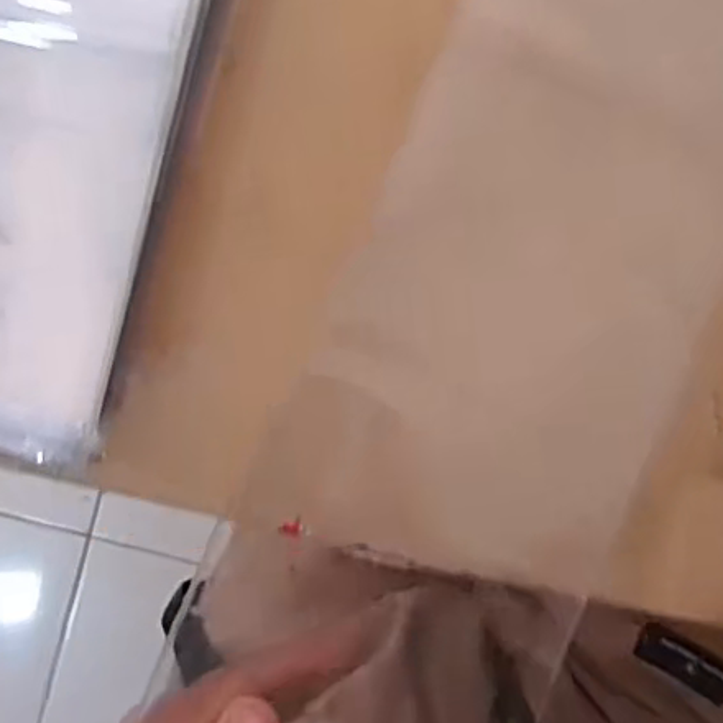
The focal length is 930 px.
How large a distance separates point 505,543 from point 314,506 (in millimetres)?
65

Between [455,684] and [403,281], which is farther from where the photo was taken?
[455,684]

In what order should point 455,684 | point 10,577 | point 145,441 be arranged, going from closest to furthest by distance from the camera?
1. point 145,441
2. point 455,684
3. point 10,577

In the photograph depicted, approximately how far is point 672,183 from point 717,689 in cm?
29.7

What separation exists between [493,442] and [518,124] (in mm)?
107

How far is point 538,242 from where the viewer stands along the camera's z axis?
316mm

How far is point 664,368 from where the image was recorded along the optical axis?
319mm

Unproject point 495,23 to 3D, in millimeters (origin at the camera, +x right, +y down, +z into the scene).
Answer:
(44, -114, 309)

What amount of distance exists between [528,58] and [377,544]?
0.558ft

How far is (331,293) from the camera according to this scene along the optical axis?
0.304 metres

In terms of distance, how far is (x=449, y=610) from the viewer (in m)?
0.525

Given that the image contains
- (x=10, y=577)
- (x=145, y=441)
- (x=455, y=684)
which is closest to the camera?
(x=145, y=441)

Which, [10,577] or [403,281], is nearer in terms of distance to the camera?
[403,281]

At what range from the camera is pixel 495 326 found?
317 millimetres

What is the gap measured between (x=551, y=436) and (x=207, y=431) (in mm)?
115

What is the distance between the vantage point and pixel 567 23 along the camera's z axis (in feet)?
1.018

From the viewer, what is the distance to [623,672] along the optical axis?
50.4 cm

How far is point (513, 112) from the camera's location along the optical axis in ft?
1.018

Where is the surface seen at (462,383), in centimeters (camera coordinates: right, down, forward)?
(3.3, 0.7, 31.7)

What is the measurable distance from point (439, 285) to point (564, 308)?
0.142 ft

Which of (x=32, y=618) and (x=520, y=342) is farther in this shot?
(x=32, y=618)

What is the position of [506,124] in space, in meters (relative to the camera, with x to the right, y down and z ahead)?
(0.048, -0.080, 0.310)

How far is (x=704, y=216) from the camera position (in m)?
0.314
